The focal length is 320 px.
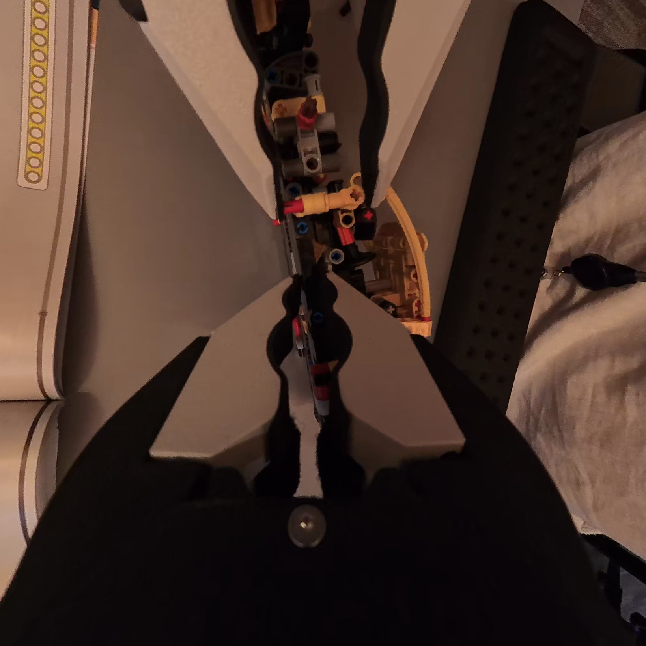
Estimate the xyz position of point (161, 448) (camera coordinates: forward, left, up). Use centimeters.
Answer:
(6.5, 3.3, -2.5)

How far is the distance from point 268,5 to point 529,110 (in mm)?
260

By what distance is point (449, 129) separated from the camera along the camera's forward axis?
267 mm

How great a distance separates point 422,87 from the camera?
3.34 inches

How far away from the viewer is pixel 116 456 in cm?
6.4

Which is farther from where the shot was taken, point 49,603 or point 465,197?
point 465,197

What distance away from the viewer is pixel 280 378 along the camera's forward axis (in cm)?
8.2

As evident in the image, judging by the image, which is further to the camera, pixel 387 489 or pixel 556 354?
pixel 556 354

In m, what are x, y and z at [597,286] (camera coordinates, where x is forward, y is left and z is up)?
(0.281, -0.237, 0.033)

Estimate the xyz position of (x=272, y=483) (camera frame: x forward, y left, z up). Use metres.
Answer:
(0.265, 0.042, -0.128)

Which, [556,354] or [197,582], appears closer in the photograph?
[197,582]

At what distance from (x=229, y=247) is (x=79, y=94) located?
0.385 ft

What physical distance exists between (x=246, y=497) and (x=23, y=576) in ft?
0.109

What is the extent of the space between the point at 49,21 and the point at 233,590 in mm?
269

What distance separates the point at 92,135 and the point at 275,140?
0.130 meters

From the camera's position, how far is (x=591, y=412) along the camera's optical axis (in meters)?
0.279

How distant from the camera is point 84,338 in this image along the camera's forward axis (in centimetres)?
19.7

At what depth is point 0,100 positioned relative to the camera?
158 millimetres

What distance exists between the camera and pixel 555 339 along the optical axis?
305mm

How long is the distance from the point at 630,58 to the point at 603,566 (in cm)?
214.6

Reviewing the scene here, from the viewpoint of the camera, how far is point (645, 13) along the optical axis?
55.45 inches
